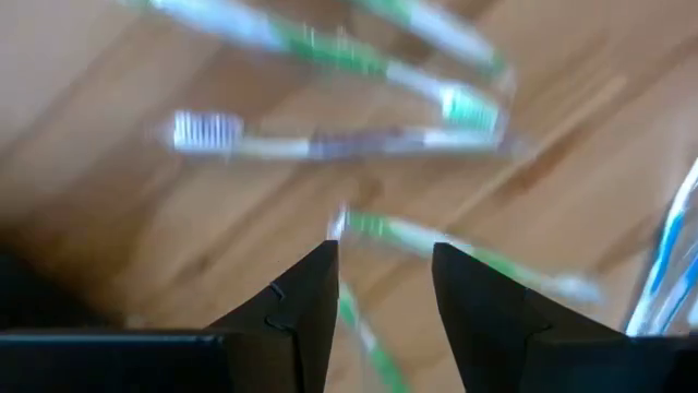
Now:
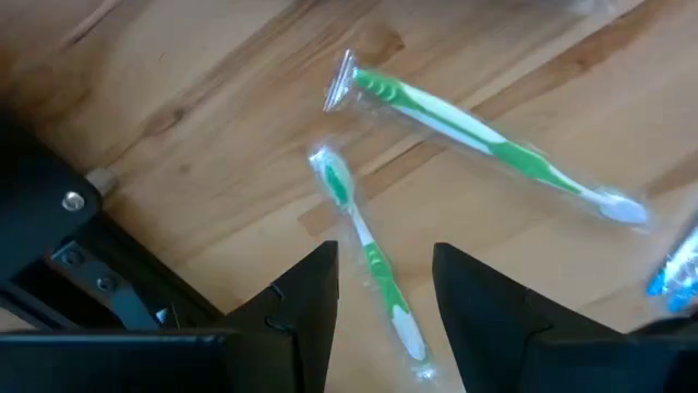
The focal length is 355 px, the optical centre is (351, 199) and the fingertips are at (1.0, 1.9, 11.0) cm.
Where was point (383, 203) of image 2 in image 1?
[382, 312]
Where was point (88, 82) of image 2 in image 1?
[126, 251]
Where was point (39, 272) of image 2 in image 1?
out of view
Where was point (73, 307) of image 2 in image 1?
out of view
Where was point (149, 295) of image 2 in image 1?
out of view
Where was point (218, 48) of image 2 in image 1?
[235, 213]
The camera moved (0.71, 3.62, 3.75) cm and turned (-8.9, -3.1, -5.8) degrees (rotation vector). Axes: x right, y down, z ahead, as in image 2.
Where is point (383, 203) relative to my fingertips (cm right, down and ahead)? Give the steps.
Match in image 1: (382, 312)
Lens distortion: small
With the camera's turn undone = (382, 312) rotated by (8.9, 3.1, 5.8) degrees = (391, 258)
Disparity in y = 258 − 203 = 55 px
Pixels from centre = 258 − 199 = 59 px
Depth = (focal length × move down − pixels from centre × move ahead) / disparity = (355 × 3.62 − 59 × 3.75) / 55 = (1285.1 − 221.25) / 55 = 1063.85 / 55 = 19.3 cm
Right of the camera = (x − centre x) × depth / focal length = (383 − 351) × 19.3 / 355 = 1.7 cm
Down from the camera = (y − centre y) × depth / focal length = (203 − 199) × 19.3 / 355 = 0.2 cm
From the fingertips = (right, down, depth) − fingertips = (1.7, 0.2, 19.3) − (1.0, 1.9, 11.0) = (0.7, -1.7, 8.3) cm
Would closing now pinch that exact spot? no
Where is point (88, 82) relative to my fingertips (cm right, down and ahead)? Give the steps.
Match in image 1: (126, 251)
Lens distortion: small
With the camera's turn undone = (126, 251) rotated by (8.9, 3.1, 5.8) degrees = (152, 174)
Disparity in y = 174 − 82 = 92 px
Pixels from centre = 174 − 199 = -25 px
Depth = (focal length × move down − pixels from centre × move ahead) / disparity = (355 × 3.62 − (-25) × 3.75) / 92 = (1285.1 − (-93.75)) / 92 = 1378.85 / 92 = 15.0 cm
Right of the camera ≈ -11.3 cm
Down from the camera ≈ -5.0 cm
From the fingertips = (right, down, depth) − fingertips = (-11.3, -5.0, 15.0) − (1.0, 1.9, 11.0) = (-12.3, -6.9, 4.0) cm
Would closing now pinch that exact spot? no
